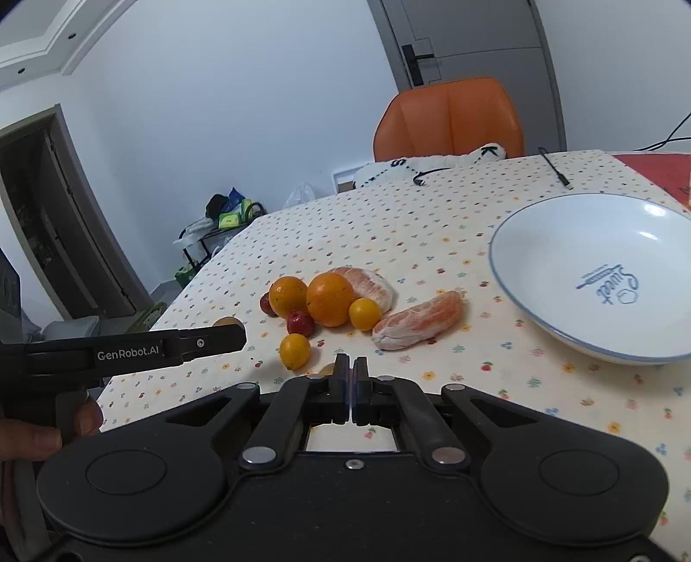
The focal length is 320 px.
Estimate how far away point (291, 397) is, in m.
0.084
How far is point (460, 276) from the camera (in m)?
0.270
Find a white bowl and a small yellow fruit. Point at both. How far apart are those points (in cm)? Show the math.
White bowl: pixel (583, 260), depth ≈ 22.1 cm
Small yellow fruit: pixel (295, 351), depth ≈ 23.1 cm
Gap across the image ≈ 24.6 cm
Depth gap = 23.1 - 22.1 = 1.0 cm
Total distance = sqrt(gap across the image^2 + depth gap^2) = sqrt(24.6^2 + 1.0^2) = 24.6 cm
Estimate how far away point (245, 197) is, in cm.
197.0
